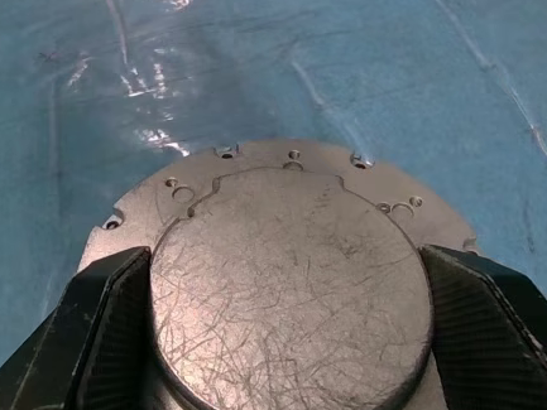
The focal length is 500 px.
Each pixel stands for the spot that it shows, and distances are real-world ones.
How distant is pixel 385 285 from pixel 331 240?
14mm

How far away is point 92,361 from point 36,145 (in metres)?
0.15

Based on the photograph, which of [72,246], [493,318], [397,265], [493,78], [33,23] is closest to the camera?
[493,318]

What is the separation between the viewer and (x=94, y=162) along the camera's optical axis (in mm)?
180

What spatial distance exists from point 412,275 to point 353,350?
0.067 ft

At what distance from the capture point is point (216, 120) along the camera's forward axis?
0.19 m

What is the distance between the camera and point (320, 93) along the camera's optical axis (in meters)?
0.20

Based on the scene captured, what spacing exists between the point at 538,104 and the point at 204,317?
0.16 metres

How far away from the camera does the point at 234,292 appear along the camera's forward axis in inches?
3.60

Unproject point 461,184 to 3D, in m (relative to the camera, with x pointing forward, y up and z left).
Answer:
(0.170, 0.006, -0.062)

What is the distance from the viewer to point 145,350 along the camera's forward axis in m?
0.09

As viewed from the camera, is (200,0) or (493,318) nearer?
(493,318)

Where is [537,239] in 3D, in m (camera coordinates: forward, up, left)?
(0.157, -0.010, -0.079)

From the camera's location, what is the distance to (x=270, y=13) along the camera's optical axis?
234mm

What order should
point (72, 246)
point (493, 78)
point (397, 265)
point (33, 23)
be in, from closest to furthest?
point (397, 265) → point (72, 246) → point (493, 78) → point (33, 23)

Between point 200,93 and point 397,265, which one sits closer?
point 397,265

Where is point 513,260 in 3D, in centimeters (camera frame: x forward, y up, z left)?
(15.3, -1.7, -7.1)

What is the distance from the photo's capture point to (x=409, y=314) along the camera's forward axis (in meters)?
0.09

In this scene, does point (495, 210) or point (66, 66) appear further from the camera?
point (66, 66)

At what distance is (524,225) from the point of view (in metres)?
0.16

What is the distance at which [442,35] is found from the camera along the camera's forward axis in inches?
8.60
